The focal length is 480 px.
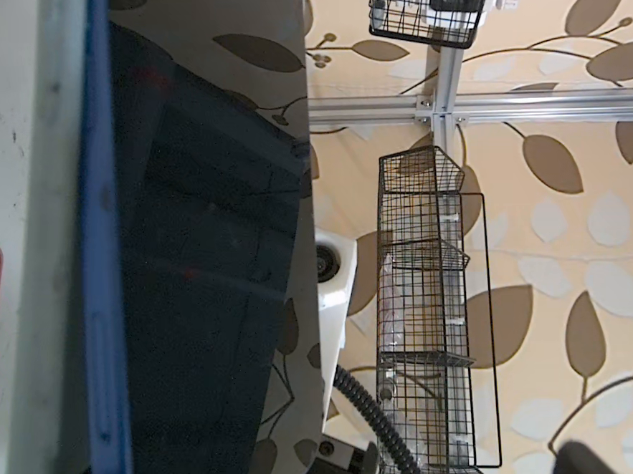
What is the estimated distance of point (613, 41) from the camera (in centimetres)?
62.2

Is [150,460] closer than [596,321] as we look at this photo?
Yes

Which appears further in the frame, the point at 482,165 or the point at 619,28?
the point at 482,165

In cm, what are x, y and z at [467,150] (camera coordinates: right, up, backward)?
(25.2, 13.6, -76.8)

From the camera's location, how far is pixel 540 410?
65.0 cm

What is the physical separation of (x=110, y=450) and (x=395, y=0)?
0.362 meters

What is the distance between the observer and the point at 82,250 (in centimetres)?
7.7

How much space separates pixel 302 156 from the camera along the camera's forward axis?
0.134 metres

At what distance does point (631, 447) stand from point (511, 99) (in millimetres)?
494

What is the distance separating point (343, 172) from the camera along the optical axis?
80.4 cm

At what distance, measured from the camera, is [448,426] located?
62.9 cm

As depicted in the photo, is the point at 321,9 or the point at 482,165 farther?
the point at 482,165

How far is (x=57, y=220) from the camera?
7.6 centimetres

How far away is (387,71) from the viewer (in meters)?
0.724

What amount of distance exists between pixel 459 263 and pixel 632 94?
391mm

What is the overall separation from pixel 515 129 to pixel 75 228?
798 millimetres

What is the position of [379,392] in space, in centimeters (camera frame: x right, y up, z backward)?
(7.6, -16.6, -57.1)
